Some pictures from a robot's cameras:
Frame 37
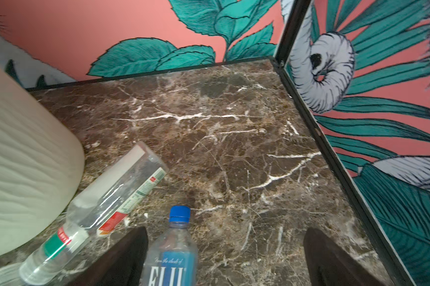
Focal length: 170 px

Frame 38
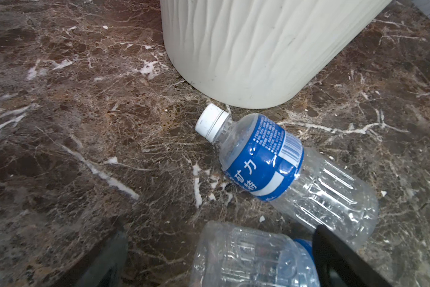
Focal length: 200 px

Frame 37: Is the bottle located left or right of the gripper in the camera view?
left
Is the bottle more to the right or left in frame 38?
right
